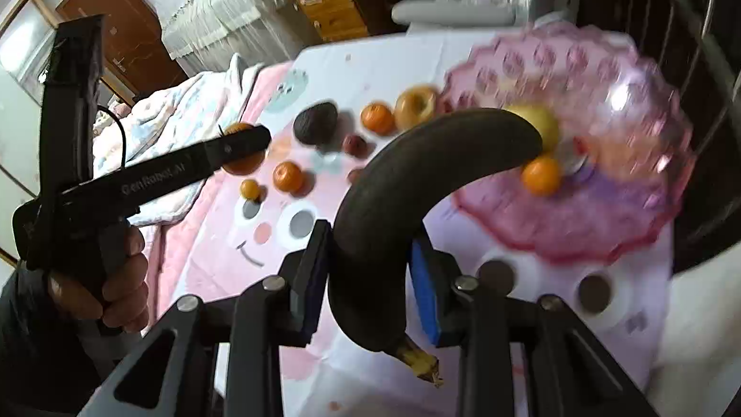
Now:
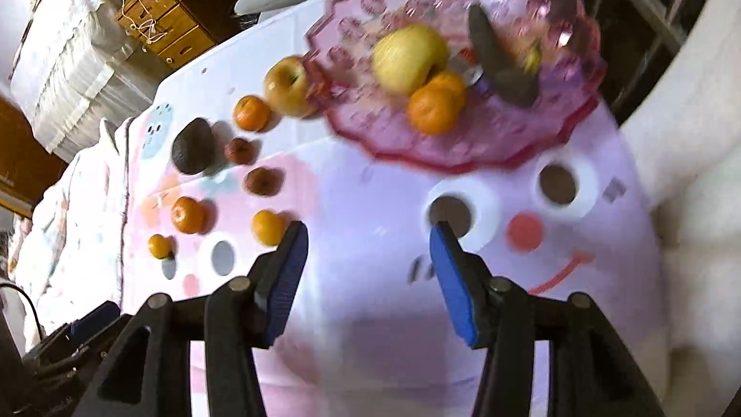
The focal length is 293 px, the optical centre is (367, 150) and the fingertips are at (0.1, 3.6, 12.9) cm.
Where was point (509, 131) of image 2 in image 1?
[576, 231]
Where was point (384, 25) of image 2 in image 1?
[516, 89]
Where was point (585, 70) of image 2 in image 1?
[665, 202]
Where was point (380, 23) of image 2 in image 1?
[513, 85]
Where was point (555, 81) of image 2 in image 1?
[636, 201]
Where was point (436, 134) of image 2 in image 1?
[517, 207]
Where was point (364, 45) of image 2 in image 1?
[493, 101]
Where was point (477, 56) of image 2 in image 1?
[585, 147]
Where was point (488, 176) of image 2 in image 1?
[540, 262]
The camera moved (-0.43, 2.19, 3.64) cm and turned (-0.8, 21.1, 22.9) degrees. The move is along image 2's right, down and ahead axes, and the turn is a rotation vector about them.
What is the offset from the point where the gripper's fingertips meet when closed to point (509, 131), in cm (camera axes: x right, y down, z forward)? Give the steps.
In image 1: (576, 231)
Lens distortion: too large to triangulate
Estimated depth ≈ 21.0 cm
Right of the camera ≈ 11.1 cm
Down from the camera ≈ -1.5 cm
From the fingertips = (right, down, depth) - fingertips = (11.1, -1.5, 21.0) - (0.1, 3.6, 12.9) = (11.0, -5.1, 8.1) cm
Between the fingers? no
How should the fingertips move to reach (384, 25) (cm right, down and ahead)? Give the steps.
In image 1: (516, 89)
Lens distortion: too large to triangulate
Estimated depth ≈ 31.0 cm
Right of the camera ≈ 1.9 cm
Down from the camera ≈ -14.2 cm
From the fingertips = (right, down, depth) - fingertips = (1.9, -14.2, 31.0) - (0.1, 3.6, 12.9) = (1.8, -17.8, 18.1) cm
Between the fingers? no
